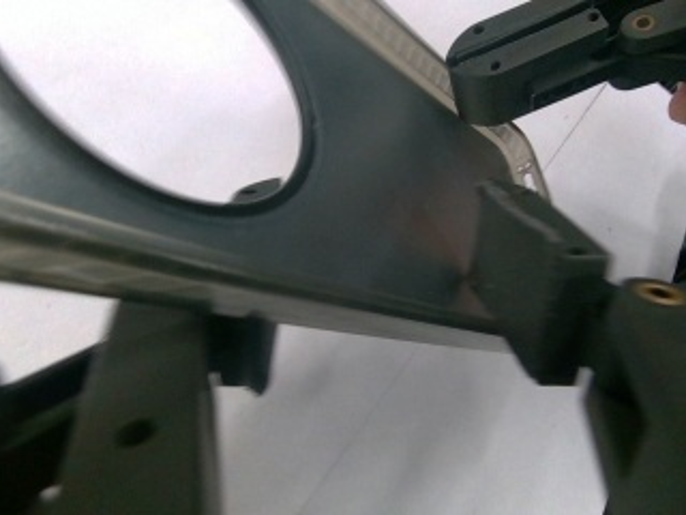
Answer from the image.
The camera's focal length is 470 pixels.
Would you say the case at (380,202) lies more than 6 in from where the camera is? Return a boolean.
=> false
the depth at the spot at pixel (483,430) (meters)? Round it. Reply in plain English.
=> The spot at pixel (483,430) appears at a camera distance of 0.20 m.
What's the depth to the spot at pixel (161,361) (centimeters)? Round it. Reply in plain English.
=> In this image, the depth of the spot at pixel (161,361) is roughly 7 cm.
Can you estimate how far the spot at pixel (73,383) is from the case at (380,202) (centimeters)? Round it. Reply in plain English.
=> From the case at (380,202) to the spot at pixel (73,383) it is 7 cm.
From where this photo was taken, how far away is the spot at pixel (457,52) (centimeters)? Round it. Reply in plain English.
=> The camera sees the spot at pixel (457,52) at a depth of 13 cm.
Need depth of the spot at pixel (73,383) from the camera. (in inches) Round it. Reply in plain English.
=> The spot at pixel (73,383) appears at a camera distance of 3 in.
